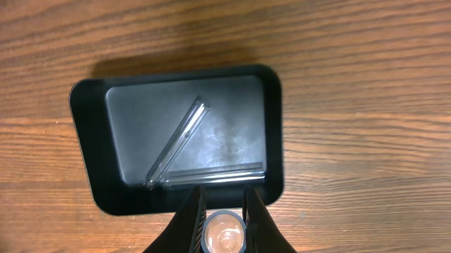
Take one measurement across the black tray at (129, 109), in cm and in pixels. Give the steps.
Real size ≈ 18.6 cm
Edges: (81, 148), (281, 133)
Size in the image = √((281 − 81)² + (148 − 133)²) = 201 px
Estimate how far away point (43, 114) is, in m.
0.246
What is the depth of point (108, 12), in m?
0.223
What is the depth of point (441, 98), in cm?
23.8
